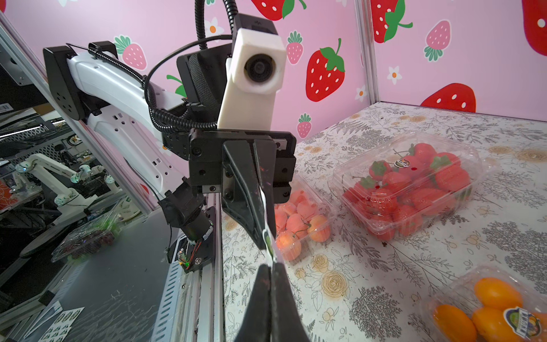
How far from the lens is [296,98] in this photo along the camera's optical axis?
772 millimetres

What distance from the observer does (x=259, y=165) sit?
0.530 feet

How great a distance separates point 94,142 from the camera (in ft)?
2.022

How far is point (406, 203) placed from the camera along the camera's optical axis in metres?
0.295

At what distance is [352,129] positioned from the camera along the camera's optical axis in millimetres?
692

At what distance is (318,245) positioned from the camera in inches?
14.20

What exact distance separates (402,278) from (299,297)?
15.0 centimetres

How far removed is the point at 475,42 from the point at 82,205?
1.762 m

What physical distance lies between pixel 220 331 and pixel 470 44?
81.1cm

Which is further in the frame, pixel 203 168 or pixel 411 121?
pixel 411 121

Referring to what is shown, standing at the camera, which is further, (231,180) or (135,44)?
(135,44)

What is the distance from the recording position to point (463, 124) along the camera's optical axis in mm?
480

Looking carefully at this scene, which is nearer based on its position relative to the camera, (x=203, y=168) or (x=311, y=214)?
(x=203, y=168)

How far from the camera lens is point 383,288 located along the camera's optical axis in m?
0.268

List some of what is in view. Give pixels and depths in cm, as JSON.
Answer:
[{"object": "spare sheet", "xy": [59, 325], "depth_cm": 44.3}]

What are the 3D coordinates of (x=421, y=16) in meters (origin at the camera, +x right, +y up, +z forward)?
(0.445, 0.414, 0.561)

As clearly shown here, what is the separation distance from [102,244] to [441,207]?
92.2 centimetres

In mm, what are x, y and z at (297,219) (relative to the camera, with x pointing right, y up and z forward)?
(52, -93, 366)
